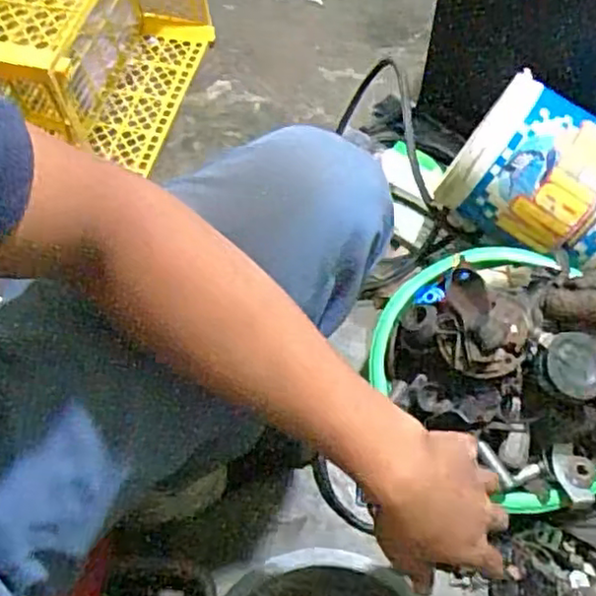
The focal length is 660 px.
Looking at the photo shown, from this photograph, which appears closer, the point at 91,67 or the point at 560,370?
the point at 560,370

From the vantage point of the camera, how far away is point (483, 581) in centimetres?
73.2

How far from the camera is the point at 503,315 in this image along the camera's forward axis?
0.64 metres

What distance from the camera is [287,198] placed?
17.73 inches

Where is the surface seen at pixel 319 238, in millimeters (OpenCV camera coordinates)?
(15, -41, 450)

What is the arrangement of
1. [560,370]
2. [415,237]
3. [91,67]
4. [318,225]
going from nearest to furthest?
[318,225], [560,370], [415,237], [91,67]

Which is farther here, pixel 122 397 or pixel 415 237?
pixel 415 237

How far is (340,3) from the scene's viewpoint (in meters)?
1.14

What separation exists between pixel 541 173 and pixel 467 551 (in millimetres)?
414

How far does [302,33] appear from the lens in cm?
111.9

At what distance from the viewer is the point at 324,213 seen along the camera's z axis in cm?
45.0

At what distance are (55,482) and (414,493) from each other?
239mm

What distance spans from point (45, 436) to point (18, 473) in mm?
29

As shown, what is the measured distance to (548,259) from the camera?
2.418 feet

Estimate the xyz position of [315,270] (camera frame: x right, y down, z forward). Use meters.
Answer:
(0.012, -0.020, 0.452)

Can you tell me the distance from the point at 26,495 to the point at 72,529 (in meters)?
0.04

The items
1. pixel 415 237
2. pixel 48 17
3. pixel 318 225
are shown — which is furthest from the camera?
pixel 415 237

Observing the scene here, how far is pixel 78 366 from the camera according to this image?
454 mm

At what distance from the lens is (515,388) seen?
2.118ft

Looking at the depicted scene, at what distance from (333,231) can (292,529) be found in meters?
0.42

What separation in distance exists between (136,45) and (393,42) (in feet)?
1.42

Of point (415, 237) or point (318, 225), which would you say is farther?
point (415, 237)

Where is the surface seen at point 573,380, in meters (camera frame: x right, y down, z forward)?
(0.244, 0.071, 0.601)
